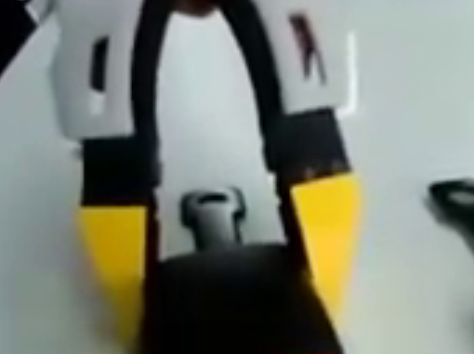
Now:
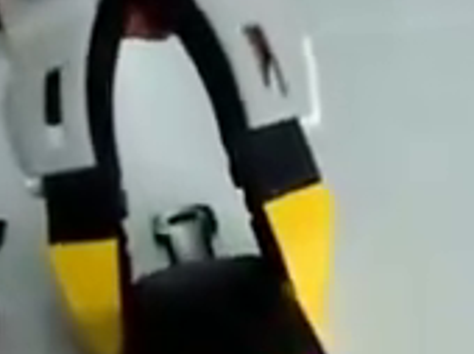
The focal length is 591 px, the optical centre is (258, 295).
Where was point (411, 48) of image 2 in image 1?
out of view
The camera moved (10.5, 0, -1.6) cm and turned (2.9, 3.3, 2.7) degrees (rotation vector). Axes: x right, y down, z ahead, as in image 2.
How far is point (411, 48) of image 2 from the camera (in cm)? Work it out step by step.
Match in image 1: out of view, so can't triangulate
Depth by eye: about 55.8 cm
